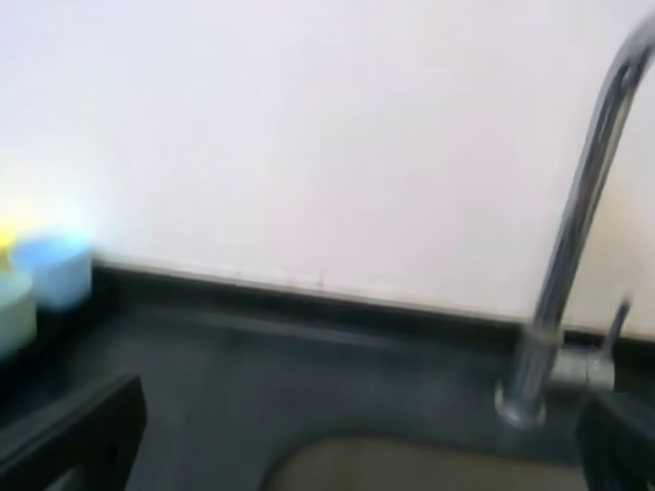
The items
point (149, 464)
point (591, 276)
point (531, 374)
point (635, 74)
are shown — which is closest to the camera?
point (635, 74)

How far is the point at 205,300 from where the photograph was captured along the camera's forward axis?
539mm

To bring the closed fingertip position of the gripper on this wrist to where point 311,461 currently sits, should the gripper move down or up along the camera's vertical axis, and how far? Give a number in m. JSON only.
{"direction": "down", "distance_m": 0.145}

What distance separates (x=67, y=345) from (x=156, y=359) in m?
0.09

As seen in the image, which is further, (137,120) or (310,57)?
(137,120)

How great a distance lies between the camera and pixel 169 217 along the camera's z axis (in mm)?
521

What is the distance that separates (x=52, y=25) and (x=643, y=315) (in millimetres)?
693

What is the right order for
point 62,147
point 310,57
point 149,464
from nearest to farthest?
1. point 149,464
2. point 310,57
3. point 62,147

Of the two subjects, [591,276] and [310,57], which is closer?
[310,57]

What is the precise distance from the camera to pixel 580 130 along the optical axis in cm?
40.4

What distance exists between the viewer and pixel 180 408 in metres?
0.41

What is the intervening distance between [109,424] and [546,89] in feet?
1.42

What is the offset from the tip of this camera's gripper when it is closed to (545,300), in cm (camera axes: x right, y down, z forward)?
(18.1, 1.7, 27.6)

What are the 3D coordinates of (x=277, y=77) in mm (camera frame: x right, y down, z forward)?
(-47, -163, 439)

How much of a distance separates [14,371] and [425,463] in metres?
0.36

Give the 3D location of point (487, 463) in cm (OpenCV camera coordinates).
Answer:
(13.8, 18.7, 37.0)

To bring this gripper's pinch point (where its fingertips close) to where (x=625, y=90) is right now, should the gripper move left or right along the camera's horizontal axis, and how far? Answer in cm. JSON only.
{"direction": "right", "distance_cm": 19.8}

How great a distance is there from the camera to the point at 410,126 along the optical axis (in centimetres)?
43.3

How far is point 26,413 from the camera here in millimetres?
404

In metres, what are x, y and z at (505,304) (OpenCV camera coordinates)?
(0.199, 0.066, 0.483)

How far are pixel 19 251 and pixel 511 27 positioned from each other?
54.3cm

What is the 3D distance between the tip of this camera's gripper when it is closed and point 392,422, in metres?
0.33

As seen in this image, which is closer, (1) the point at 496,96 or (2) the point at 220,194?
(1) the point at 496,96

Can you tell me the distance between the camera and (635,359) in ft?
1.56

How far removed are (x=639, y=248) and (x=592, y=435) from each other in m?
0.46

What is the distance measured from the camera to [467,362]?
0.48m

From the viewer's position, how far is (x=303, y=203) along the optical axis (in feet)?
1.59
